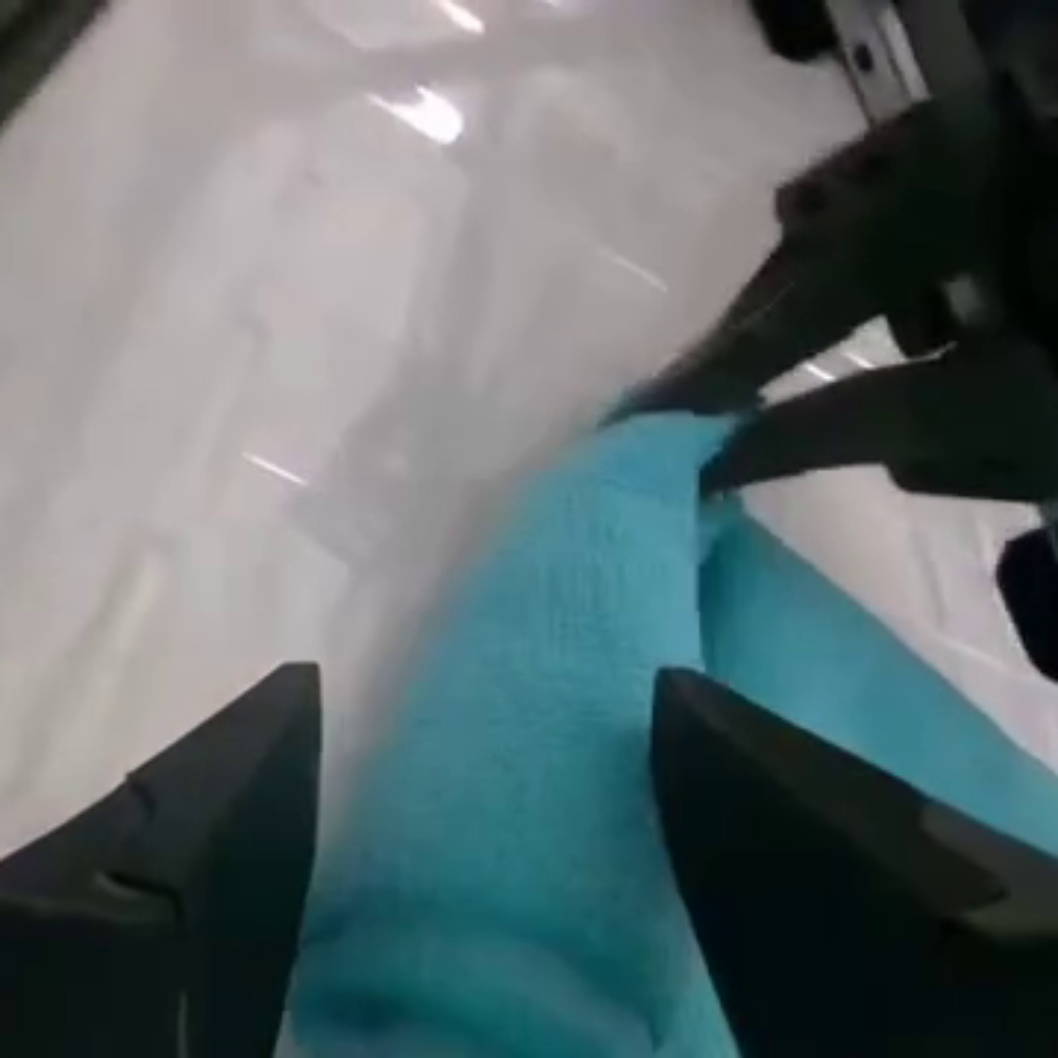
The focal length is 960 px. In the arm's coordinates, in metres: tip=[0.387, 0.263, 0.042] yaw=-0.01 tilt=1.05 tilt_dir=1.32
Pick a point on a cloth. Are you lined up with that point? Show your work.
Cloth: at (495, 938)
Spot straight below the gripper: (421, 753)
Offset right in the image ≈ 0.006 m
Offset up in the image ≈ -0.023 m
Image right, in the arm's axes = (cos(yaw), sin(yaw)) = (cos(-0.01), sin(-0.01)) = (1.000, -0.010)
Image up, in the arm's axes = (-sin(yaw), cos(yaw)) = (0.010, 1.000)
Move = offset right * image right + offset up * image up = 0.006 * (1.000, -0.010) + (-0.023) * (0.010, 1.000) = (0.006, -0.023) m
Target = tip + move = (0.387, 0.263) + (0.006, -0.023) = (0.393, 0.240) m
Distance to move = sqrt(0.006^2 + (-0.023)^2) = 0.024 m
Lined up (within 0.02 m)? 0.024 >= 0.02, so no
